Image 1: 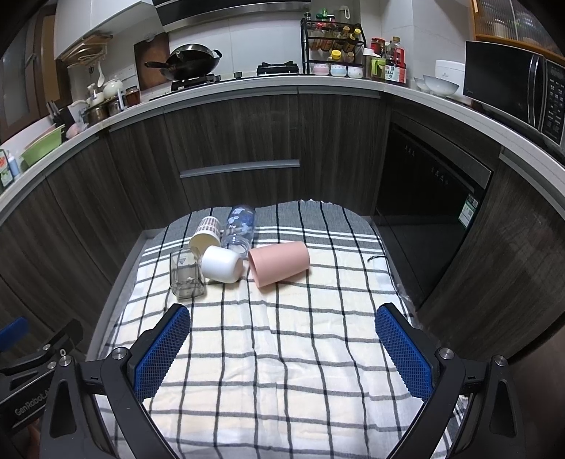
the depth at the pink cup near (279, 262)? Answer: Around 40.3 cm.
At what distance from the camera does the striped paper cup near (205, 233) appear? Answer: Around 45.5 cm.
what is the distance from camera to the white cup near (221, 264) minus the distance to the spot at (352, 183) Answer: Around -67.9 cm.
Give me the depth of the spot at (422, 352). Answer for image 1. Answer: Around 6.3 cm.
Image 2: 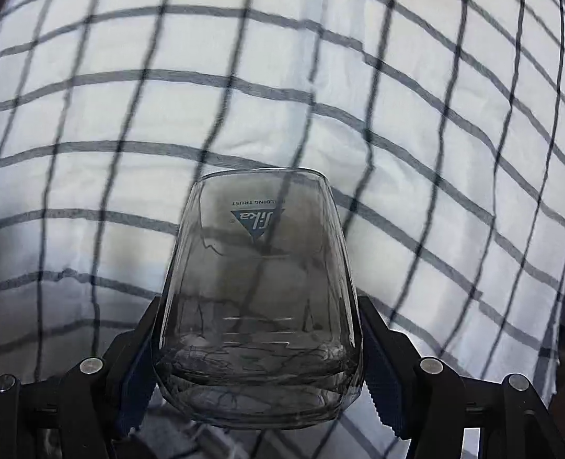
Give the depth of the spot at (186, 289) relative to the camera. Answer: Around 10.2 cm.
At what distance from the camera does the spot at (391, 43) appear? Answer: Around 18.9 cm.
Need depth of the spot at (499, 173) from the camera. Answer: Around 20.6 cm.
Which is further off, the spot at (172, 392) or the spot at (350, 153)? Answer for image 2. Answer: The spot at (350, 153).
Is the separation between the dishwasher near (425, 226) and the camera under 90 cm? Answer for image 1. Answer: Yes.
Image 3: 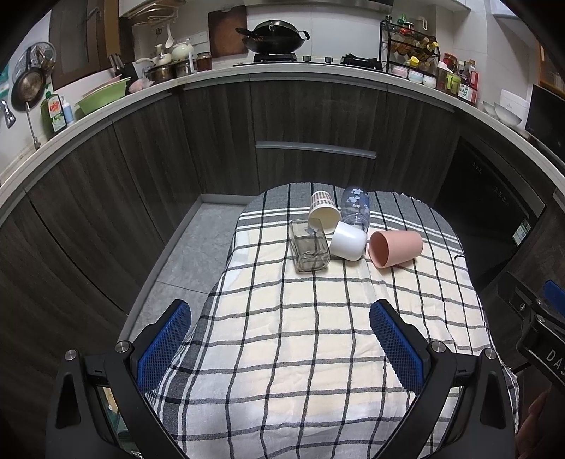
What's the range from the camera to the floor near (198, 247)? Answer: Around 111.9 cm.
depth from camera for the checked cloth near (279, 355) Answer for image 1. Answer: Around 31.9 cm.
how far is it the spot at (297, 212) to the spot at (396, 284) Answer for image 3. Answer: Around 29.4 cm.
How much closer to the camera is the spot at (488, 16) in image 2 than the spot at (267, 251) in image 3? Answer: 27.4 cm.
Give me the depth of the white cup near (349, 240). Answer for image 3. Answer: Around 39.8 cm.
